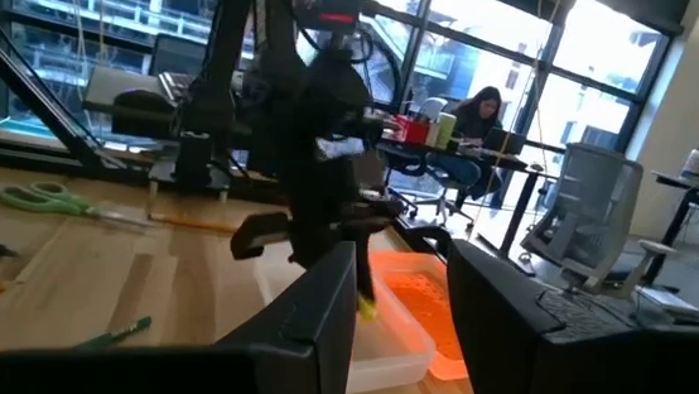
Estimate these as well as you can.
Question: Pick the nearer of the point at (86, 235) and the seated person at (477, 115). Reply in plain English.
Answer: From the camera's viewpoint, the closer of the point at (86, 235) and the seated person at (477, 115) is the point at (86, 235).

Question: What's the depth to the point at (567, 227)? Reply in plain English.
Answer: Looking through the camera, the point at (567, 227) is about 2.28 meters away.

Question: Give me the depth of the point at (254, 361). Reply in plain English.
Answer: The camera sees the point at (254, 361) at a depth of 0.04 meters.

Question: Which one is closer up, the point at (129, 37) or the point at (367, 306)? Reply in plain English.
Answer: The nearer to the camera, of the point at (129, 37) and the point at (367, 306), is the point at (367, 306).

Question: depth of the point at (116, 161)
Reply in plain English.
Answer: From where the picture was taken, the point at (116, 161) is about 0.68 meters away.

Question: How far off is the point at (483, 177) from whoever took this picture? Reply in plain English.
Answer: From the lens, the point at (483, 177) is about 3.21 meters away.

